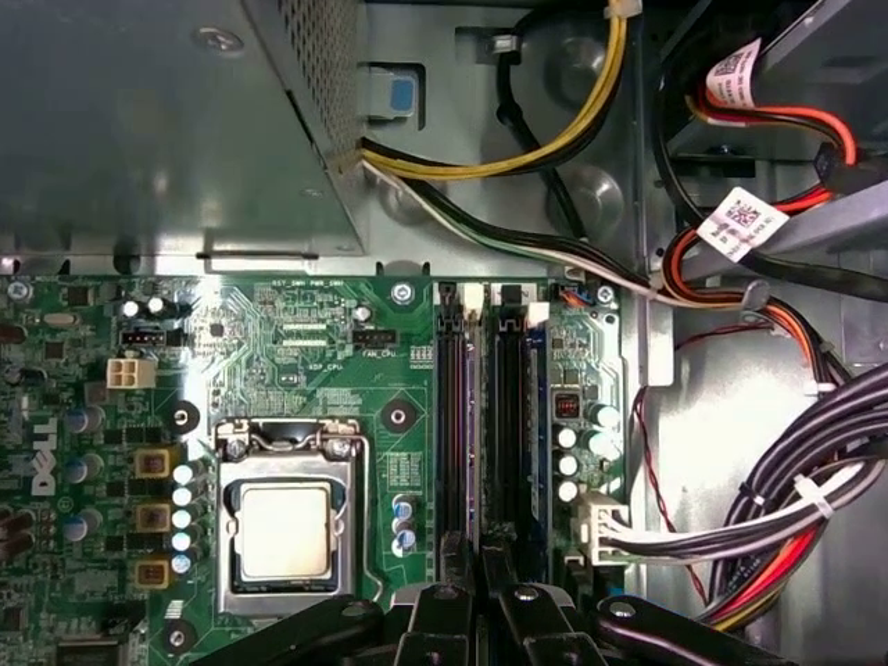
gripper opening for the square metal CPU socket seen at x=282, y=541 = 3.1 centimeters
spatial distance the square metal CPU socket seen at x=282, y=541 to the green motherboard seen at x=153, y=391 = 6.9 centimeters
